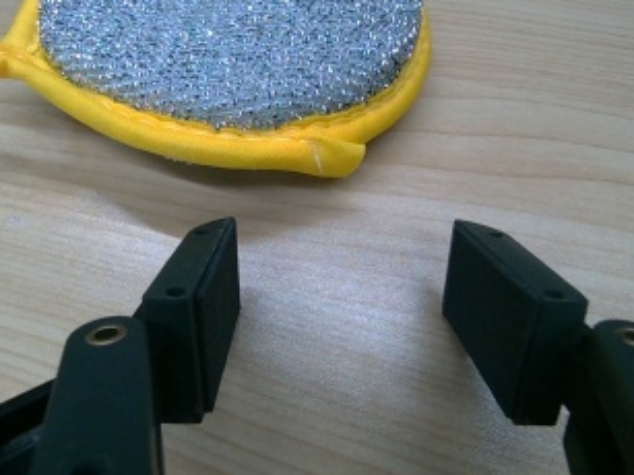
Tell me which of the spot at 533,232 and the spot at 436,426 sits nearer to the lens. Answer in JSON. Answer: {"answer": "spot at 436,426"}
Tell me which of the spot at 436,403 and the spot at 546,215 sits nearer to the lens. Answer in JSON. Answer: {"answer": "spot at 436,403"}
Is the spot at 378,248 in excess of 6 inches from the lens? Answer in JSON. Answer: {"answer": false}
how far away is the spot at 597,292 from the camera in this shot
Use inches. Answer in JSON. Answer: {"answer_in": 4.4}
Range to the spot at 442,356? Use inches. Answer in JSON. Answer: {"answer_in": 4.0}
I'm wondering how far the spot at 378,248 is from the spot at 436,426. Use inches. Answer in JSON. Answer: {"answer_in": 1.7}
